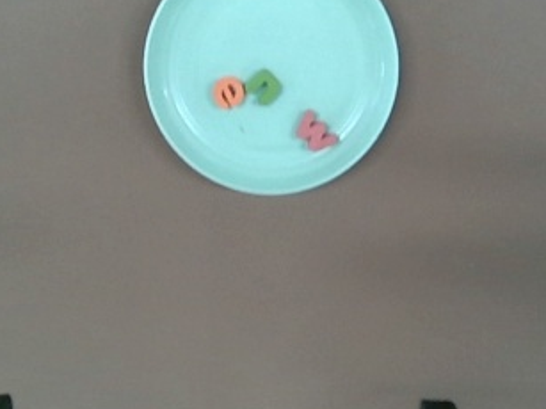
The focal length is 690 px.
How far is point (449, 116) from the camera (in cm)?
56.8
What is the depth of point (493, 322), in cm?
61.6
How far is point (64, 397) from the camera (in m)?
0.65
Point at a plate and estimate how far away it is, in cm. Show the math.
Pixel: (276, 6)
Edge pixels: (144, 66), (397, 66)
Size in pixels = 397 - 144 = 253 px
True size ≈ 19.7 cm
Distance from the camera = focal length × true size / size in pixels = 690 × 19.7 / 253 = 53.7 cm
